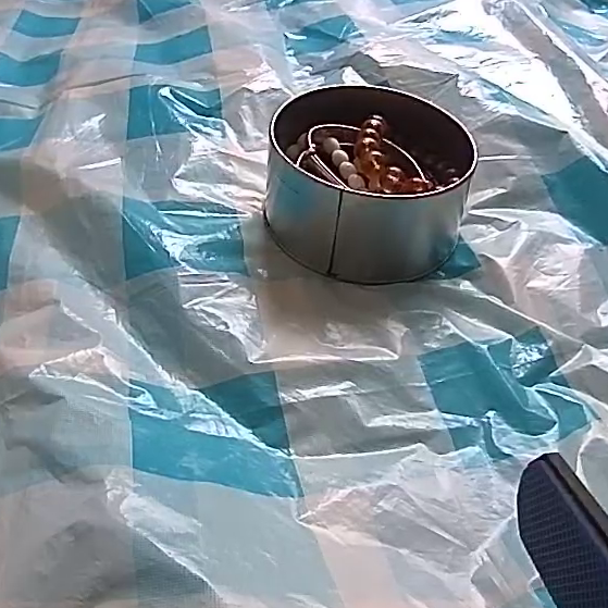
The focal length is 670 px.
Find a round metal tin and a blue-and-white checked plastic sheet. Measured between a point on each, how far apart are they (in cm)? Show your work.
Round metal tin: at (372, 215), depth ≈ 27.6 cm
Blue-and-white checked plastic sheet: at (76, 393), depth ≈ 22.6 cm
Difference across the image ≈ 13.0 cm
Depth difference = 27.6 - 22.6 = 5.0 cm
Distance = √(difference across the image² + depth difference²) = √(13.0² + 5.0²) = 13.9 cm
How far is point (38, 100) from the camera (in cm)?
41.3
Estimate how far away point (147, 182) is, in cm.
33.5
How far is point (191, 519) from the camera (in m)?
0.182
